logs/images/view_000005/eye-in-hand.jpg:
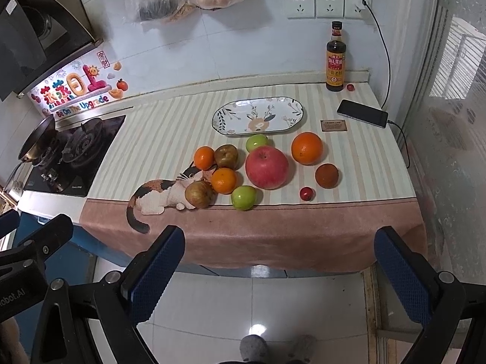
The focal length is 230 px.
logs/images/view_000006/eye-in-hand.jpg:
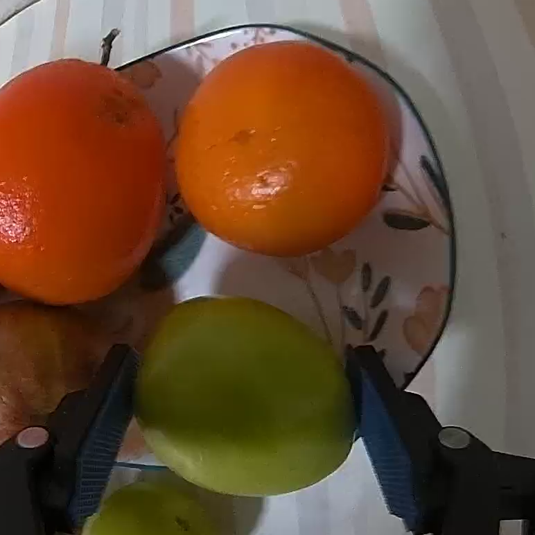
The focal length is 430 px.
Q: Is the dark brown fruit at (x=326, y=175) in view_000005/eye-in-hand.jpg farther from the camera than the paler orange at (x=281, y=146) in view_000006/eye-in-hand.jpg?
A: yep
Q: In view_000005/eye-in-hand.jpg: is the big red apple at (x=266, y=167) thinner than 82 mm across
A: nope
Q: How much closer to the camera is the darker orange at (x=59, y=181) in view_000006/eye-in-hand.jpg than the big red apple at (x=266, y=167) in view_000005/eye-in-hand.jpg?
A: 399 mm
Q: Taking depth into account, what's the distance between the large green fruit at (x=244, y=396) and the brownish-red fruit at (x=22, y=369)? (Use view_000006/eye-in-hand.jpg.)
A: approximately 70 mm
